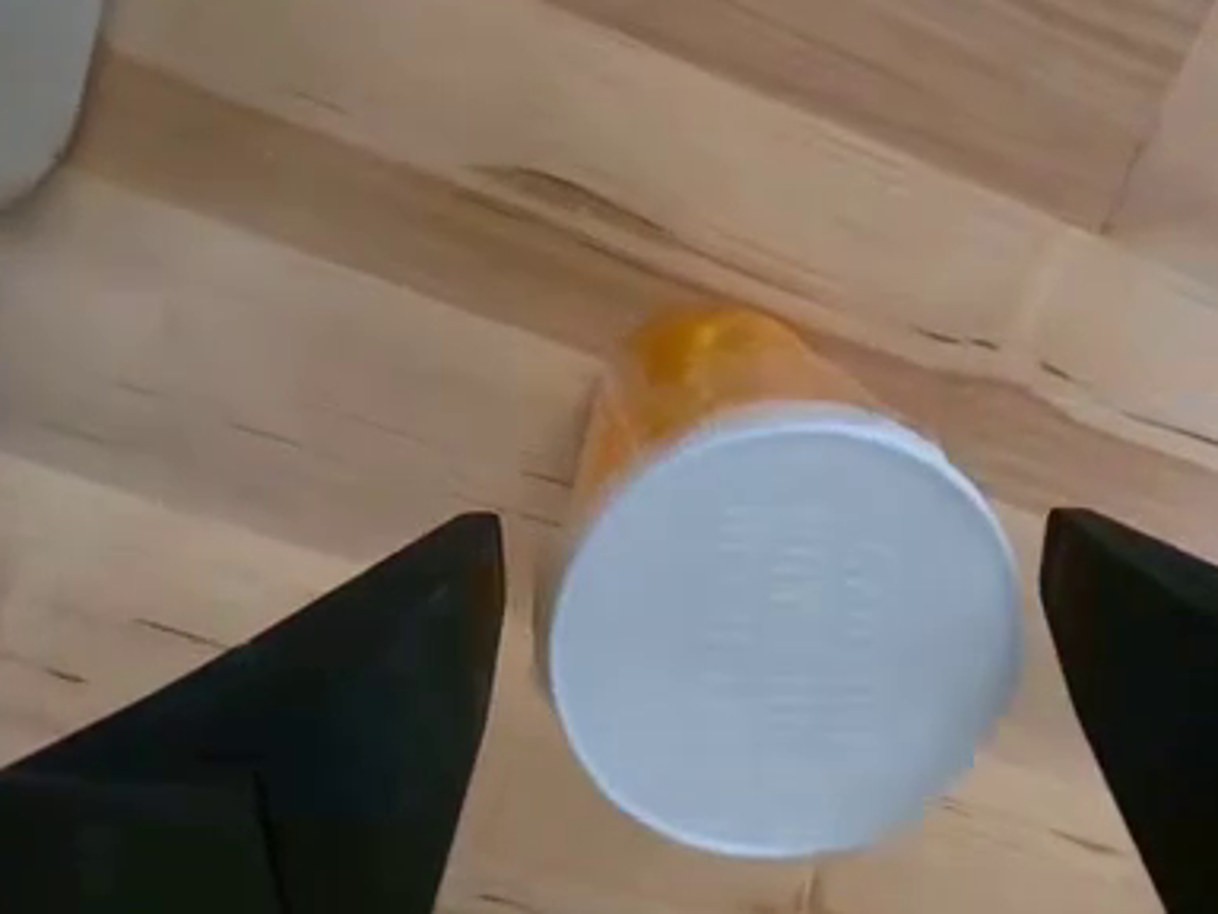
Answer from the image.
gripper aperture needed for the white cap seen at <785, 620>?
43 mm.
How much distance separates the camera from the white cap seen at <785, 620>?
92 mm.
